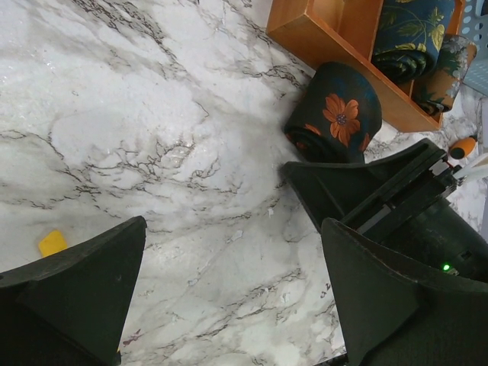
If this photo were rotated 360 degrees, which side would the wooden tray seen at column 321, row 30 be on, left or right?
A) left B) right
Answer: B
With the gripper at the image centre, which of its sides is more likely to bump the wooden tray seen at column 321, row 30, left or right?
A) left B) right
Answer: B
